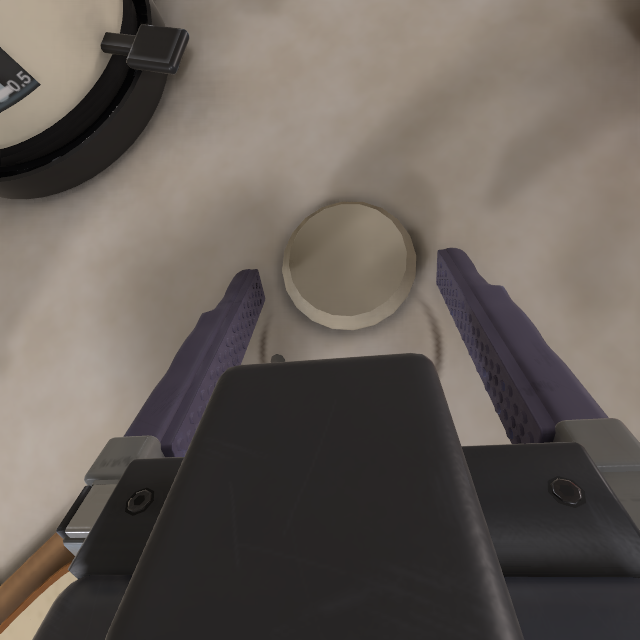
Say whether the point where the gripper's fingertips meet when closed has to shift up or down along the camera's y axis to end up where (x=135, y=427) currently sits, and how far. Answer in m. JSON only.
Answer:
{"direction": "down", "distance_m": 0.048}

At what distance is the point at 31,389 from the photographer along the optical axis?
0.21m

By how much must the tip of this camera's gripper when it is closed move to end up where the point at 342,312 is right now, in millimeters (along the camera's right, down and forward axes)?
(-1, 17, 10)

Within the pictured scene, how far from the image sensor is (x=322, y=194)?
0.681 feet

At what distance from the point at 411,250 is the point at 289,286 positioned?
0.07 m

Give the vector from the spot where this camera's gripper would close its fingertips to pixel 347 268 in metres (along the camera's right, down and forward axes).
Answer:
(0.001, -0.005, 0.014)

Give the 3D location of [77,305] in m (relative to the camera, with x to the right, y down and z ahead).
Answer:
(-0.147, -0.009, 0.217)

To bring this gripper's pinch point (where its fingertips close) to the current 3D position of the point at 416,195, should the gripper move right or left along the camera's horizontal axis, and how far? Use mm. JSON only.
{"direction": "right", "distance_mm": 41}

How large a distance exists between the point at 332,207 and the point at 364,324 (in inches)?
2.51

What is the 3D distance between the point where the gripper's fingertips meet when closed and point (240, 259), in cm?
7.3

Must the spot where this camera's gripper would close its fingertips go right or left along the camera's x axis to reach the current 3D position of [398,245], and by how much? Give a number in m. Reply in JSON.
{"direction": "right", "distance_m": 0.027}

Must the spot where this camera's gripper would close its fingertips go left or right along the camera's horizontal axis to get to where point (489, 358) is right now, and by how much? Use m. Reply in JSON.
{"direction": "right", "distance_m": 0.036}

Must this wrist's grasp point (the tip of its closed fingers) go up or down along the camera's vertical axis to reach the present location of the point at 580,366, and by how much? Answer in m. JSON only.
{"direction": "down", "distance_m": 0.043}

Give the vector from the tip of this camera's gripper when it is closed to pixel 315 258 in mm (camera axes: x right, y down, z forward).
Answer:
(-15, -11, 17)

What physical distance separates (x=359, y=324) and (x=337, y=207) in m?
0.06

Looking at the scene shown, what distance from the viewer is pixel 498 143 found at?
0.20m

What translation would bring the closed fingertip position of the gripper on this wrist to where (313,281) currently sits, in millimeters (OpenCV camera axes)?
(-16, 1, 15)

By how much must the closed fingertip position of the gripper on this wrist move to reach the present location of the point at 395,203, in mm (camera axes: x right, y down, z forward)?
(30, -45, 33)

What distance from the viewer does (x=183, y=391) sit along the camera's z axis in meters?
0.10

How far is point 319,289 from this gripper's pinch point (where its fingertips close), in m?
0.02
